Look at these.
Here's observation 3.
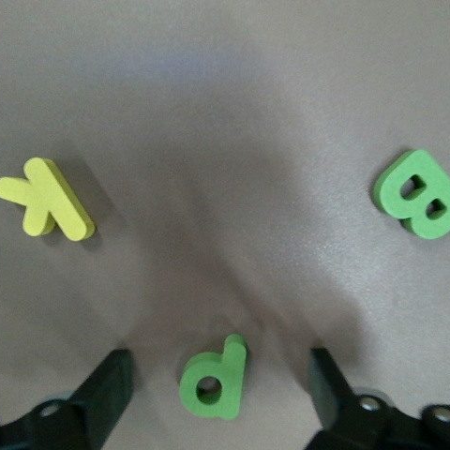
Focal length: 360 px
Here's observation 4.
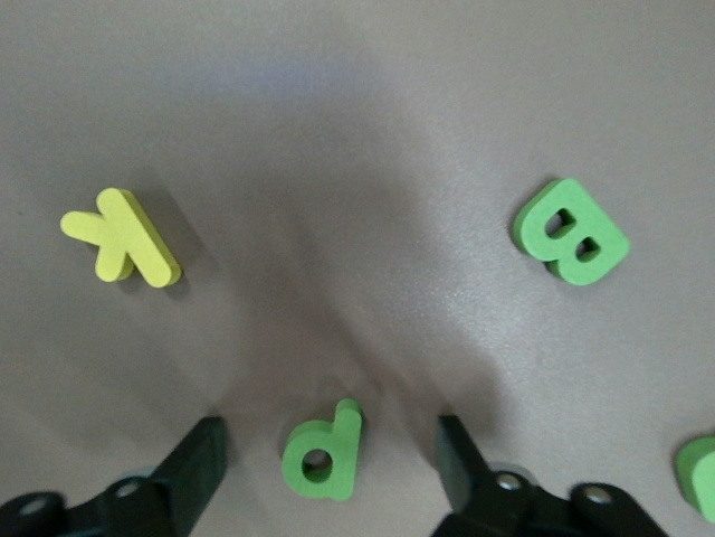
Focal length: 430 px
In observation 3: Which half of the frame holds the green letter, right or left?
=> right
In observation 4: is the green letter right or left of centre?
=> right
